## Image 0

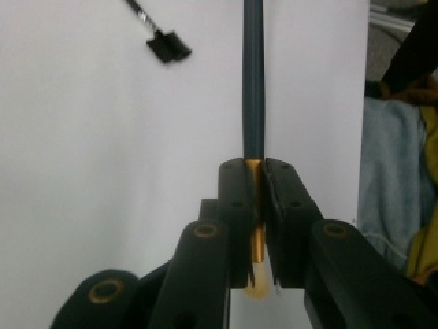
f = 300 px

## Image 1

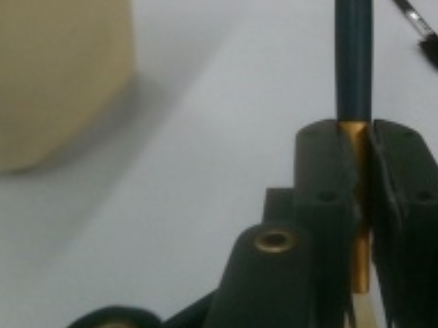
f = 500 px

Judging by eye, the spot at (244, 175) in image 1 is 0.214 meters from the camera.
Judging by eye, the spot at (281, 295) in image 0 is 0.179 meters from the camera.
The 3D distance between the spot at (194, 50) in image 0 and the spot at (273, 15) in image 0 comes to 0.075 meters.
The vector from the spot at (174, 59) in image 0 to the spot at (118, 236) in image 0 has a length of 0.129 meters.
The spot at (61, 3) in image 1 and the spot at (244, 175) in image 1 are 0.096 meters apart.
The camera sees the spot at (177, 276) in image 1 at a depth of 0.189 meters.
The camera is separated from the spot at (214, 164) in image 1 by 0.216 meters.
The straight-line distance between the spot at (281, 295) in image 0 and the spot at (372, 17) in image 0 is 1.229 meters.
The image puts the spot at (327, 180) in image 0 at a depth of 0.206 meters.
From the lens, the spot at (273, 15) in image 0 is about 0.244 meters away.
